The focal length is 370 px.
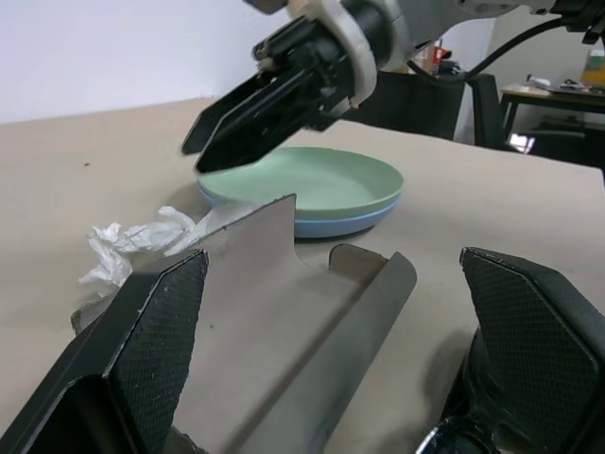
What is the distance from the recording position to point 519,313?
7.5cm

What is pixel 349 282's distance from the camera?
0.25m

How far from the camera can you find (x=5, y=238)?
0.28m

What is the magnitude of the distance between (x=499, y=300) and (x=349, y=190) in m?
0.31

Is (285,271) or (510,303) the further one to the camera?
(285,271)

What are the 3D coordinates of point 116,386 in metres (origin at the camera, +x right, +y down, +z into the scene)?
(-0.029, 0.024, 0.057)

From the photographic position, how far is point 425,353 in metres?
0.20

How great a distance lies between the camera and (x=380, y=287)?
0.20 meters

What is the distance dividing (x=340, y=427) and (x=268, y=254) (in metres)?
0.12

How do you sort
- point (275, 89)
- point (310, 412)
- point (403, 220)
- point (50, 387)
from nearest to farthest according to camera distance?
point (50, 387) → point (310, 412) → point (275, 89) → point (403, 220)

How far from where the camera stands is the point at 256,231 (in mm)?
232

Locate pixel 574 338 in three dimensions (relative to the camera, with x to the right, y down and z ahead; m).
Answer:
(0.044, 0.018, 0.060)

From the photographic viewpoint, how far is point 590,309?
6.5cm

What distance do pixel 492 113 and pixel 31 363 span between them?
4.007 feet

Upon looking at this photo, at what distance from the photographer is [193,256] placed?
0.09 meters

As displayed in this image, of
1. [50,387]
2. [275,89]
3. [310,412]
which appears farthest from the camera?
[275,89]

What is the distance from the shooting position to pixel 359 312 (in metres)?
0.19

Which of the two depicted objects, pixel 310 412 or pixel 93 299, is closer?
pixel 310 412

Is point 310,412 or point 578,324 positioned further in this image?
point 310,412

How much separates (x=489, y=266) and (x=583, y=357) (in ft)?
0.09

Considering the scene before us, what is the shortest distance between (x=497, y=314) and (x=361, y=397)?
10.9cm

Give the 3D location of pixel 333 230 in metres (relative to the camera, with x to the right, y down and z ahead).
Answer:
(0.023, -0.001, 0.294)
